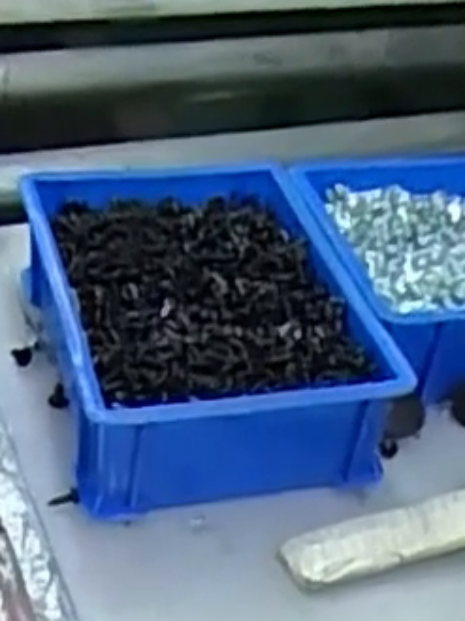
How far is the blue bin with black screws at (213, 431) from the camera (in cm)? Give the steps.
Edge pixels: (44, 340), (396, 343)
True size ≈ 17.4 cm
Size in pixels = √((396 - 44)² + (343 - 340)²) = 352 px
Focal length ≈ 1160 px
Distance from the camera = focal length · true size / size in pixels = 1160 · 17.4 / 352 = 57.3 cm
